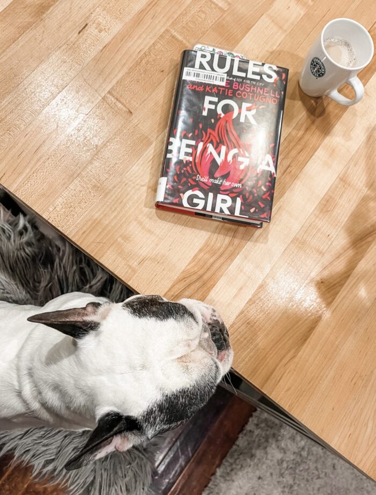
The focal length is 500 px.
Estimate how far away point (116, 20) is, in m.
0.679
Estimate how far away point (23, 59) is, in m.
0.659
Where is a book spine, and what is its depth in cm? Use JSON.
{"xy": [170, 129], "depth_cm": 65.5}
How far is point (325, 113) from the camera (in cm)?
70.1
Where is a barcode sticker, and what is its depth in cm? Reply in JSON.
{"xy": [204, 76], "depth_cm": 66.2}
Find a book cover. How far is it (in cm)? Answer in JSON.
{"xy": [223, 138], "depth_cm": 65.9}
